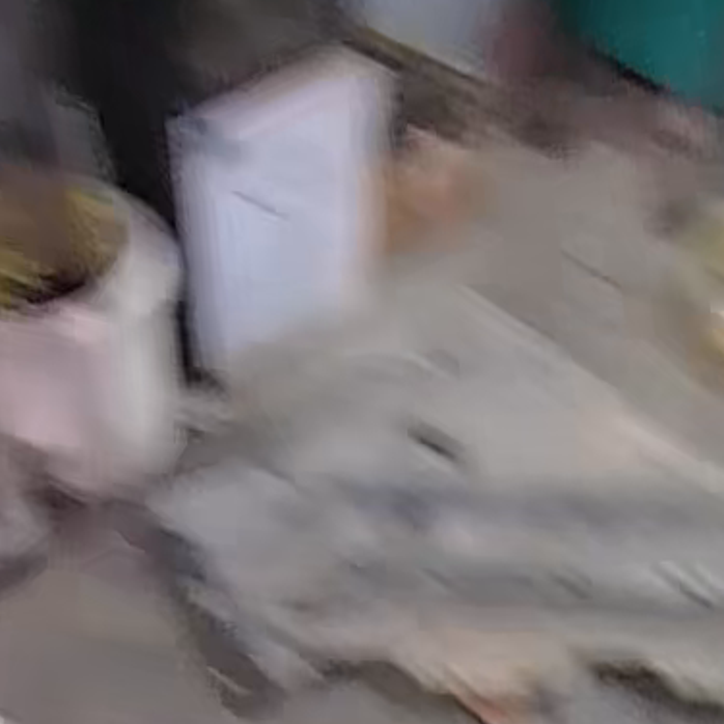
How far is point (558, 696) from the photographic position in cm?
152.1

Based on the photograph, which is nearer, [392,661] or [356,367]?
[392,661]

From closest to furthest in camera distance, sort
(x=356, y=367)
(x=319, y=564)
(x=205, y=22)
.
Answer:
(x=205, y=22), (x=319, y=564), (x=356, y=367)

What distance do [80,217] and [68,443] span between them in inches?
12.57

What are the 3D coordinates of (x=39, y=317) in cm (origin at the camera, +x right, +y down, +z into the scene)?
(-39.8, -5.2, 152.6)

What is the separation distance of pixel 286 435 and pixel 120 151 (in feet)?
1.577

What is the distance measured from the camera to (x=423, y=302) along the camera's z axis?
1.923 m

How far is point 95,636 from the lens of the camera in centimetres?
160.4

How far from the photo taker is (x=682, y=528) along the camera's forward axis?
1716mm

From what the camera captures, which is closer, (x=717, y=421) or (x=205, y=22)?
(x=205, y=22)

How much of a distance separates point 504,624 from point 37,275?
79.4 cm

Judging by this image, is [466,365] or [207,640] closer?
[207,640]

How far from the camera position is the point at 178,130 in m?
1.596

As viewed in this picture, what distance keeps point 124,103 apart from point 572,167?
93.3 centimetres

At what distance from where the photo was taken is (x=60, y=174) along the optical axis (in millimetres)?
1634

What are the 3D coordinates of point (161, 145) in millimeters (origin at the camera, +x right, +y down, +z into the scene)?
(-264, -284, 1642)

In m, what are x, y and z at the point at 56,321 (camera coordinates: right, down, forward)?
(-0.376, -0.047, 1.523)

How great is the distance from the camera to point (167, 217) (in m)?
1.746

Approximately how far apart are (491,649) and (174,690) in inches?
16.77

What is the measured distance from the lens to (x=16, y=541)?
1653 millimetres

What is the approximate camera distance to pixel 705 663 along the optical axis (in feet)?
5.109

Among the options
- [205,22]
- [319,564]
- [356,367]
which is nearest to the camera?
[205,22]

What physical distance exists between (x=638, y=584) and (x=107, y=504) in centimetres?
77.0
